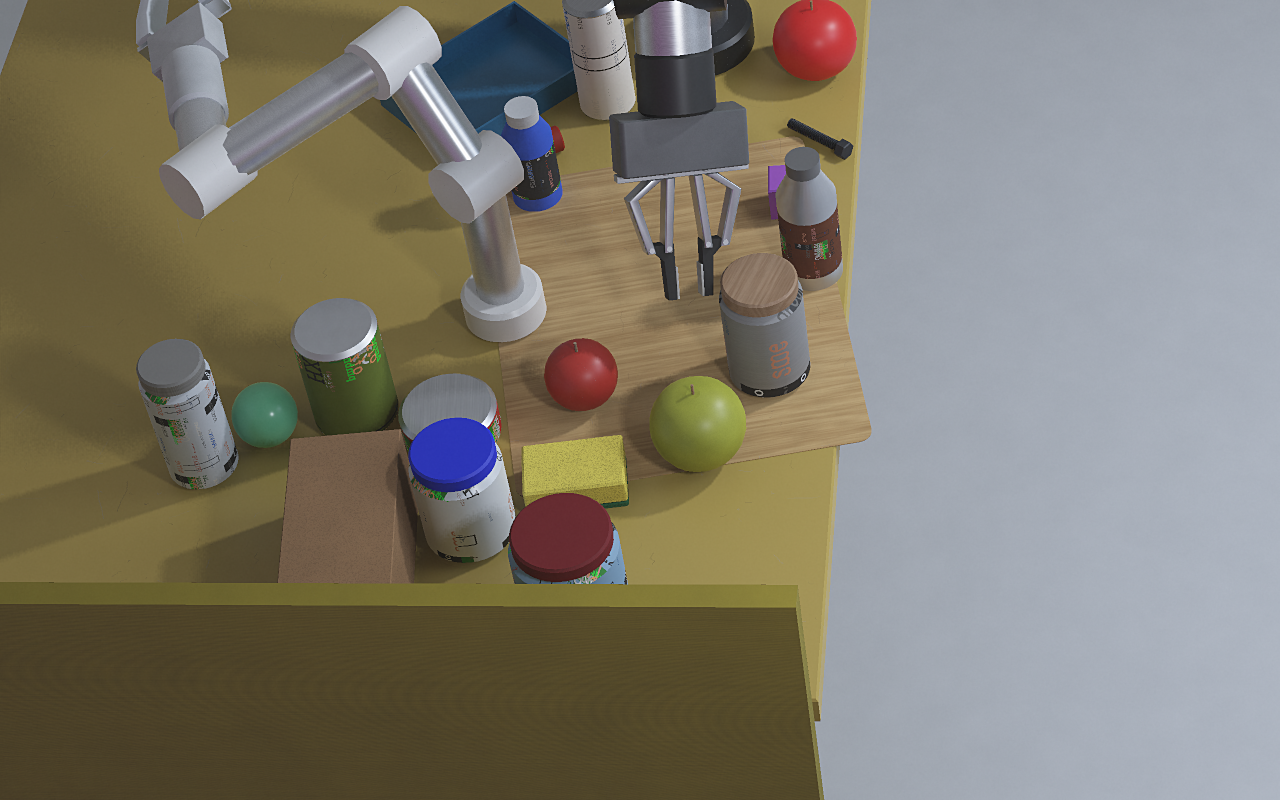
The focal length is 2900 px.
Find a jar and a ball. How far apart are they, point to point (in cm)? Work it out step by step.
Jar: pixel (461, 490), depth ≈ 232.6 cm
Ball: pixel (264, 414), depth ≈ 246.9 cm
Offset across the image ≈ 18.6 cm
Depth offset = 246.9 − 232.6 = 14.3 cm
Total distance = √(offset across the image² + depth offset²) = √(18.6² + 14.3²) = 23.5 cm
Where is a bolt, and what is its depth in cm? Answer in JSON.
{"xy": [823, 139], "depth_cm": 267.5}
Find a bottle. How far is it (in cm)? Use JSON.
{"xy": [532, 155], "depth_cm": 262.0}
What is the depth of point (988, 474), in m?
3.246
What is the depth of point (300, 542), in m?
2.315
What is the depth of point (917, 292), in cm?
345.1
